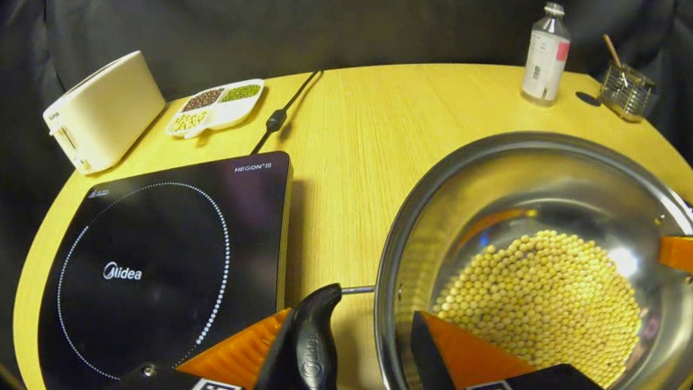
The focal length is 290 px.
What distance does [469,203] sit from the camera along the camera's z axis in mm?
172

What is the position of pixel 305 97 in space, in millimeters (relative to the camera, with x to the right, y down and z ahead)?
(-62, -164, 401)

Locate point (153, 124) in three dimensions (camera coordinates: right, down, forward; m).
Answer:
(-0.363, -0.149, 0.433)

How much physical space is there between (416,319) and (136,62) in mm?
569

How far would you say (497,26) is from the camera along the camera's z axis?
385 millimetres

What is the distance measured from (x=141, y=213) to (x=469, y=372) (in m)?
0.26

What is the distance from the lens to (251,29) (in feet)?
1.32

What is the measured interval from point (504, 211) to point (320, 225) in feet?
0.47

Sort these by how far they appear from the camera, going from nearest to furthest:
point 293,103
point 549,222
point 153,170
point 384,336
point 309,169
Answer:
1. point 384,336
2. point 549,222
3. point 309,169
4. point 153,170
5. point 293,103

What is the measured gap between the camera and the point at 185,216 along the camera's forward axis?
0.635 ft

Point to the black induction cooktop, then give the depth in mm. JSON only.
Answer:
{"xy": [160, 264], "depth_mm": 163}

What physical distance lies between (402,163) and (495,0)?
409 millimetres

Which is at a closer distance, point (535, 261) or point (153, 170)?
point (535, 261)

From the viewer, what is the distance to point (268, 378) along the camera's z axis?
8.0 cm

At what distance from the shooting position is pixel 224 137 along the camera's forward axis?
1.147ft

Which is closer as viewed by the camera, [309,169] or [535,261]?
[535,261]

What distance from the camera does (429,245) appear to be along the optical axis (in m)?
0.16

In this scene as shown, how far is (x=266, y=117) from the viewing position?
371 mm
